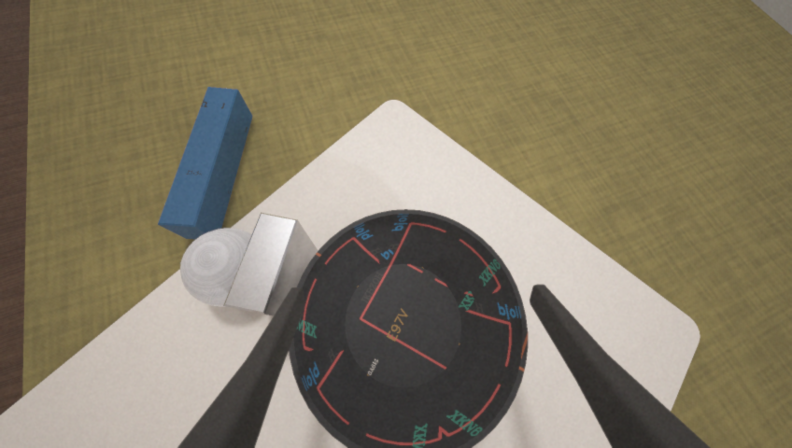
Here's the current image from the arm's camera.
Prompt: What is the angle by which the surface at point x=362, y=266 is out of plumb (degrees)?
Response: 37 deg

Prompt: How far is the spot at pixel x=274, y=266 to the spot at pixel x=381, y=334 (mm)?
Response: 77 mm

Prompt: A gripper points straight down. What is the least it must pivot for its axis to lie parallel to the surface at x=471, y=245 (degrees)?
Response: 22 deg

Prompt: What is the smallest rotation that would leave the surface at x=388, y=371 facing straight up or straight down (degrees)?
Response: 0 deg

